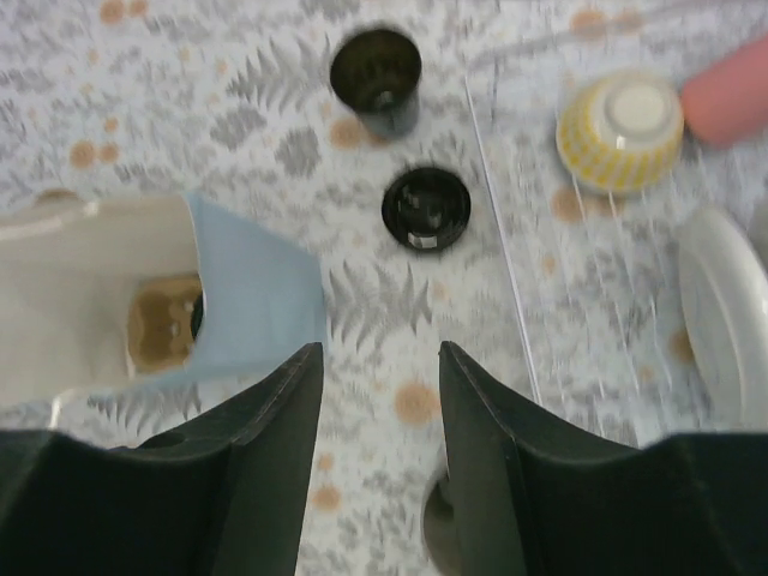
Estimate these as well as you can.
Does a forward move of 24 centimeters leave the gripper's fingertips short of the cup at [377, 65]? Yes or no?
yes
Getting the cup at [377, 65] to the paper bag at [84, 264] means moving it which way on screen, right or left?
left
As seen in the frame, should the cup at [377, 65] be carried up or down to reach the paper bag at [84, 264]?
down
